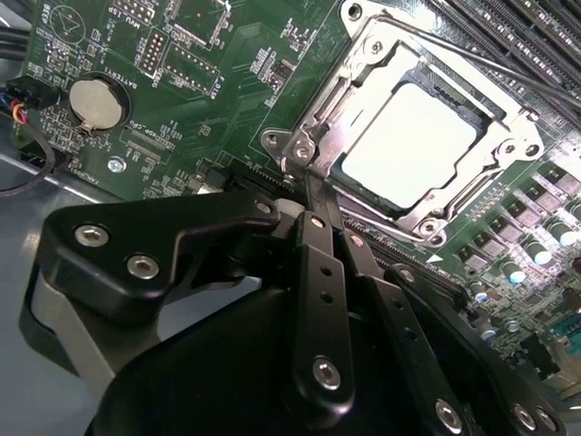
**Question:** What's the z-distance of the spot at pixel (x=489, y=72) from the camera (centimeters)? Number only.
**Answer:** 13.5

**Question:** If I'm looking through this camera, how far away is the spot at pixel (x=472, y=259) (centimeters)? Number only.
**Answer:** 17.6

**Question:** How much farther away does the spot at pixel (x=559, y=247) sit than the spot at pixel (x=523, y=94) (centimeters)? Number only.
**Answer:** 4.1

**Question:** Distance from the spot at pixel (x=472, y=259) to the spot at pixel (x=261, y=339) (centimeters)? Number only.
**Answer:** 14.1

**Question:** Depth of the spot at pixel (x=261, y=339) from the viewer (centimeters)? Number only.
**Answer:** 7.3

